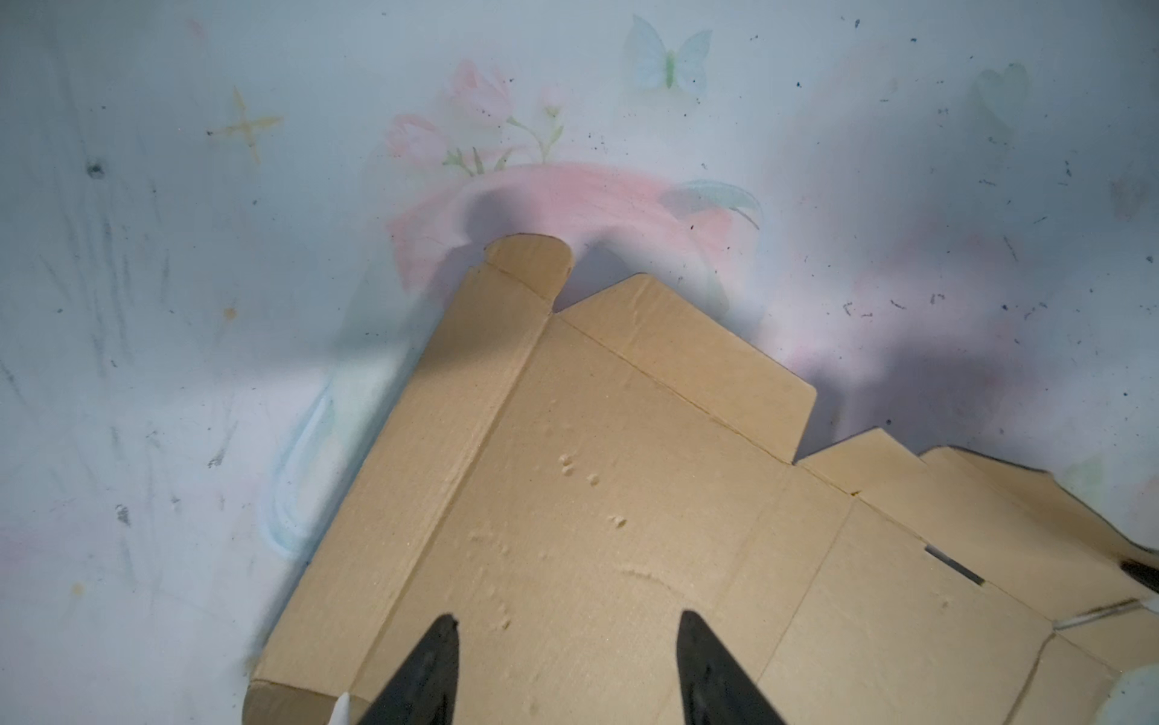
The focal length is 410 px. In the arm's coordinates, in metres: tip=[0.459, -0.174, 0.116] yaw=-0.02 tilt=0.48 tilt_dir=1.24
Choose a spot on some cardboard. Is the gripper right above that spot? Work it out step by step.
Cardboard: at (581, 492)
Where the gripper would land: (525, 508)
Error right in the image ≈ 0.027 m
Error up in the image ≈ 0.006 m
Image right, in the arm's axes = (cos(yaw), sin(yaw)) = (cos(-0.02), sin(-0.02)) = (1.000, -0.020)
Image up, in the arm's axes = (-sin(yaw), cos(yaw)) = (0.020, 1.000)
Move = error right × image right + error up × image up = 0.027 × (1.000, -0.020) + 0.006 × (0.020, 1.000) = (0.027, 0.005) m
Target = tip + move = (0.459, -0.174) + (0.027, 0.005) = (0.486, -0.169) m
Distance to move = √(0.027² + 0.005²) = 0.027 m
Lined up (within 0.02 m)? 0.027 ≥ 0.02, so no
